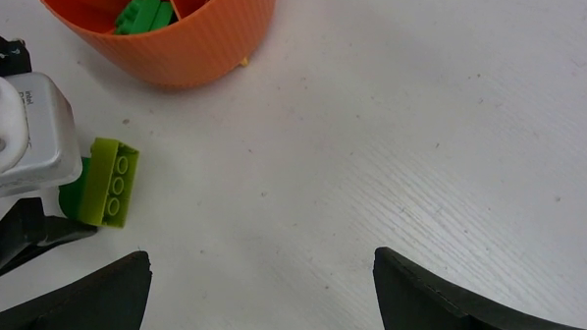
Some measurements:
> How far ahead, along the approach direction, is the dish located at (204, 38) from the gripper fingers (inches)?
around 5.6 in
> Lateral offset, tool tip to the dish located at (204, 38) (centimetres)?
3.6 cm left
